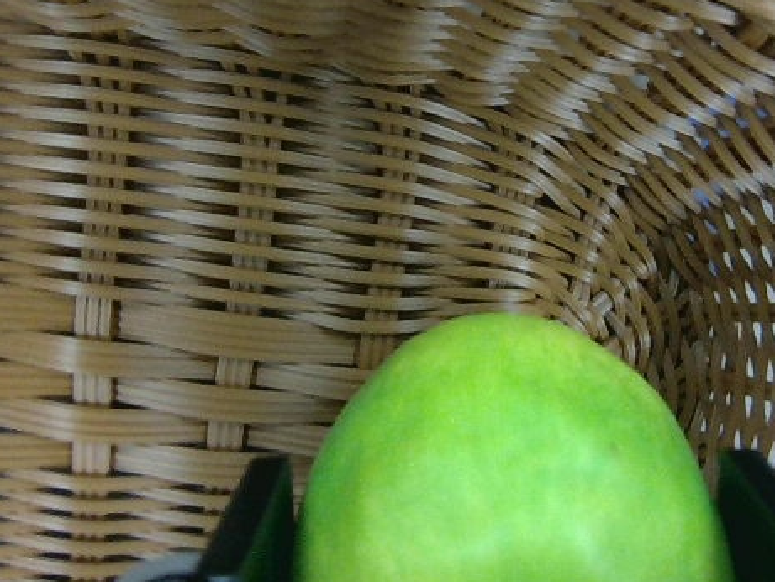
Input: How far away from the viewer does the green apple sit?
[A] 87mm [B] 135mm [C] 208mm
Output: [B]
